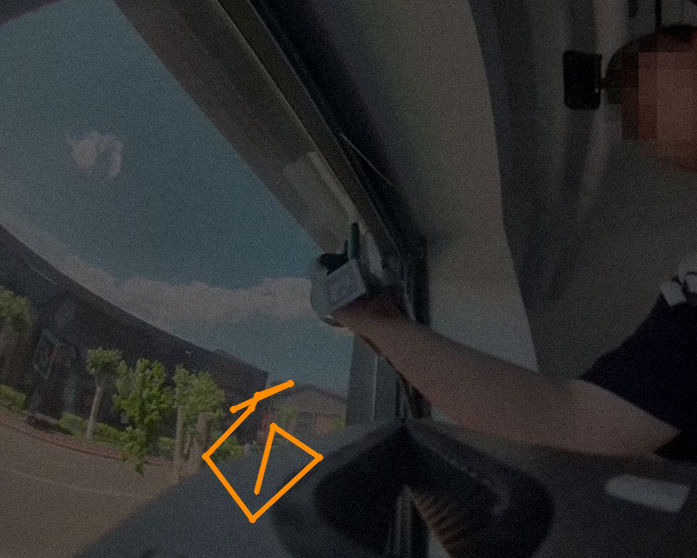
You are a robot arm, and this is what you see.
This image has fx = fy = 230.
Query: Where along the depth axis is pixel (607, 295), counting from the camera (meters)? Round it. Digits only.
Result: 0.97
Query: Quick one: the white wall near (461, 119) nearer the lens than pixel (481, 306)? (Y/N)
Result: Y
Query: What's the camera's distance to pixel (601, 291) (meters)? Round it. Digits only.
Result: 1.01
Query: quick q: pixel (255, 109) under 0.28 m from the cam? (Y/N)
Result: N
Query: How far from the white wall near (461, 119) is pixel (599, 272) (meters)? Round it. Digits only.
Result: 1.64
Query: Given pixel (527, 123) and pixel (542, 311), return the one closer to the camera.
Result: pixel (527, 123)
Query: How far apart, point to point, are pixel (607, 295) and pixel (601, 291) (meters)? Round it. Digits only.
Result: 0.05
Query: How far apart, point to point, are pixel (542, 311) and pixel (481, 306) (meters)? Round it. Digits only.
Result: 1.17
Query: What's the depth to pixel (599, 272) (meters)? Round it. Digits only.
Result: 1.06
